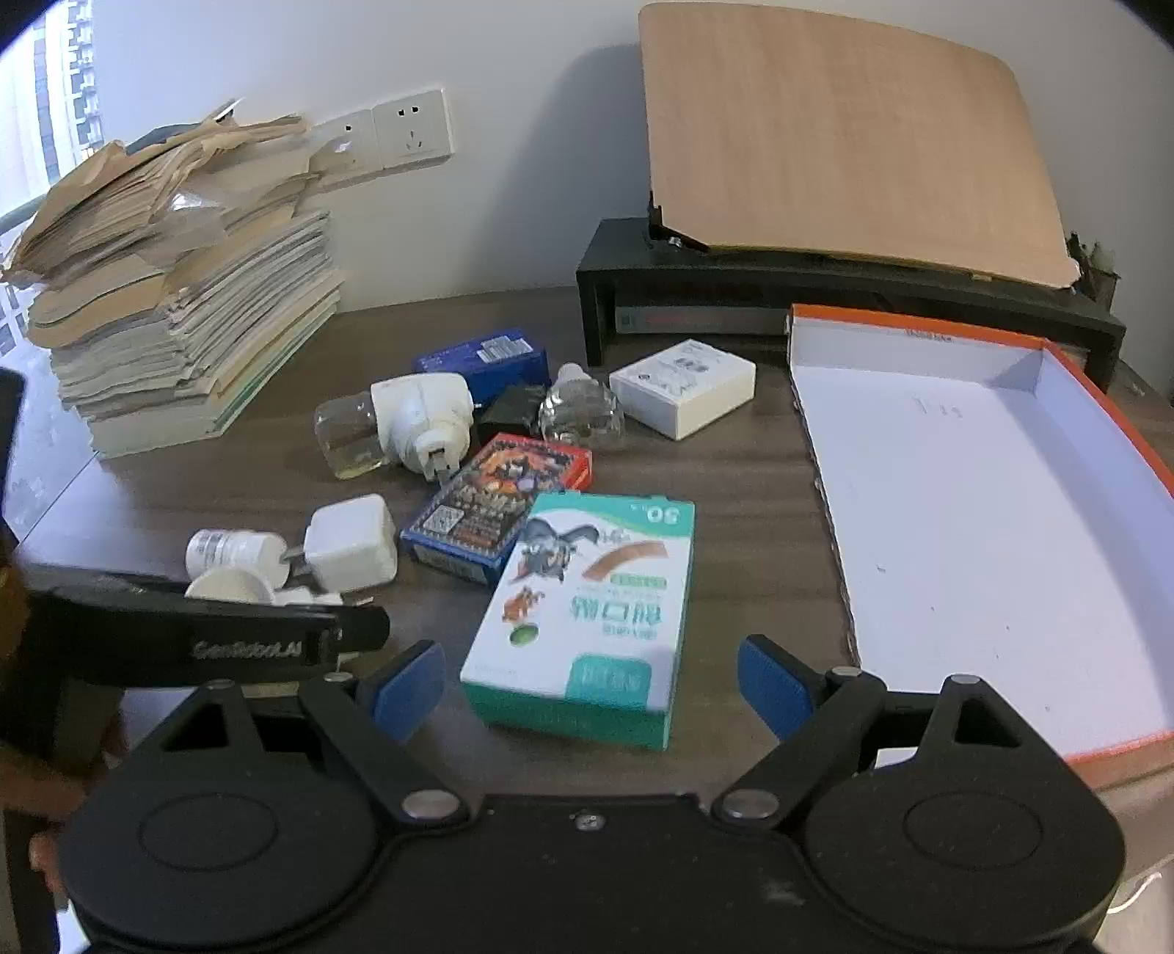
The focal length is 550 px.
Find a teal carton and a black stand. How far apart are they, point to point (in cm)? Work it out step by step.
Teal carton: pixel (577, 647), depth ≈ 17.4 cm
Black stand: pixel (625, 266), depth ≈ 35.4 cm
Difference across the image ≈ 21.7 cm
Depth difference = 35.4 - 17.4 = 18.0 cm
Distance = √(difference across the image² + depth difference²) = √(21.7² + 18.0²) = 28.2 cm
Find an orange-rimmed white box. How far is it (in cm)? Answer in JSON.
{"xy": [1000, 511], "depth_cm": 24.3}
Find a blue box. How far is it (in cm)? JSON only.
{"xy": [495, 362], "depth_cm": 35.2}
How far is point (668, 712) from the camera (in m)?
0.160
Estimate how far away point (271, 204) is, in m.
0.438
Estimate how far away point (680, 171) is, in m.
0.359
